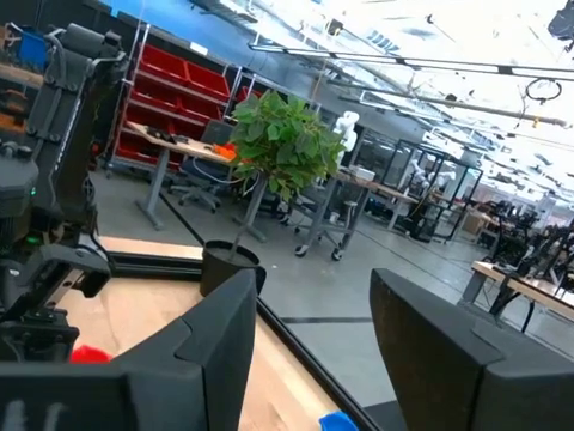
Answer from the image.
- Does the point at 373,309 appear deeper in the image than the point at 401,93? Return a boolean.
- False
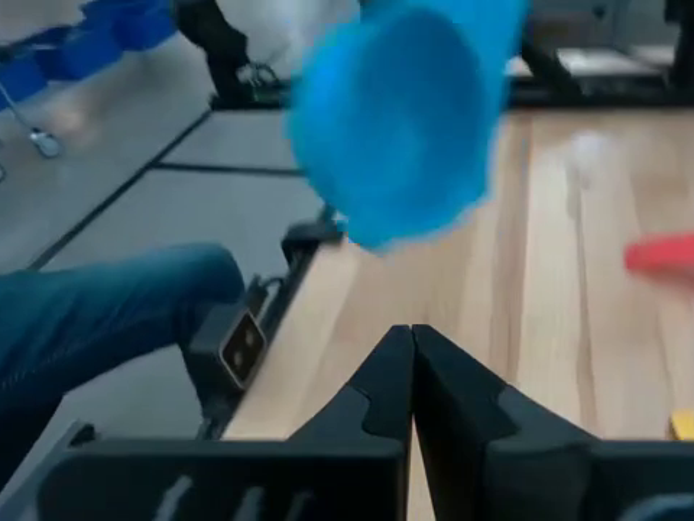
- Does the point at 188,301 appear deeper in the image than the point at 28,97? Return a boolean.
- False
